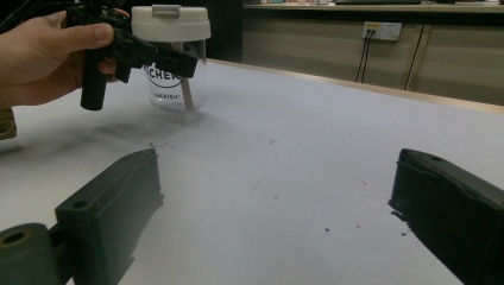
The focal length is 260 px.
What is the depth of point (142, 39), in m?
0.251
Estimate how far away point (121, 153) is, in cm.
26.7
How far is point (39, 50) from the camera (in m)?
0.225
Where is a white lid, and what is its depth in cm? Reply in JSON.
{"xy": [163, 23], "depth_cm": 25.4}
